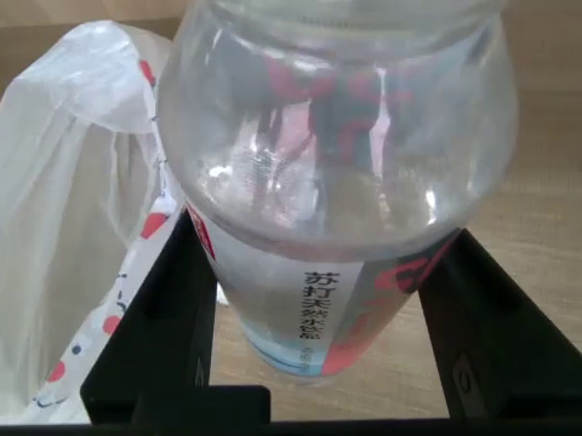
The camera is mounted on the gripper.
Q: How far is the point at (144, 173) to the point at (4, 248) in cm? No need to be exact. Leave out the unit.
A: 15
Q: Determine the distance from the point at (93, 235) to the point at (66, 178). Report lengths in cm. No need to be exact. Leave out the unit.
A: 7
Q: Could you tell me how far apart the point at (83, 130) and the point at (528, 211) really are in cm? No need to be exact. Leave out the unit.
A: 44
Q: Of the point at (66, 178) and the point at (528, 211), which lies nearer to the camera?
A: point at (528, 211)
